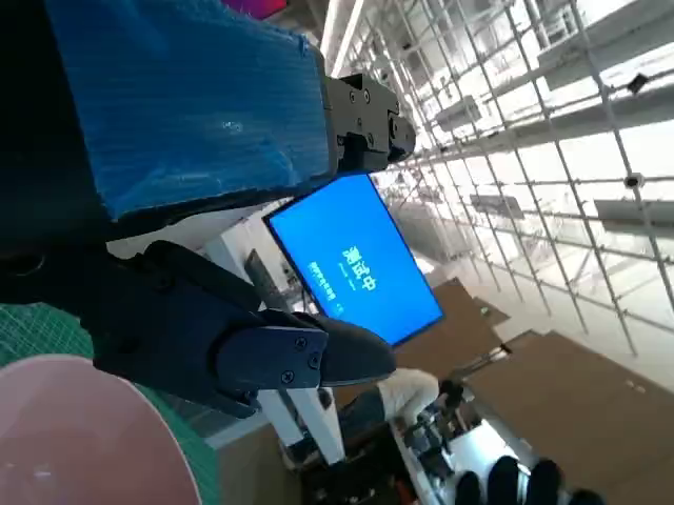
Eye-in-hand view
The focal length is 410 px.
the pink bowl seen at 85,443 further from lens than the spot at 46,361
Yes
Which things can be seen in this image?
A black gripper with a blue covering, a pink bowl, a green mat, a blue screen with white text, brown panels and a ceiling grid are in view.
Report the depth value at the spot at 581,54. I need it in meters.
2.56 meters
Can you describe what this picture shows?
It is a tilted view past a black gripper into a large, bright room, with a pink bowl on a green surface at the lower left, a lit blue screen in the middle and a white grid ceiling above.
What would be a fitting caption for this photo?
A black robotic gripper reaches across a bright indoor workspace with a blue screen behind it.
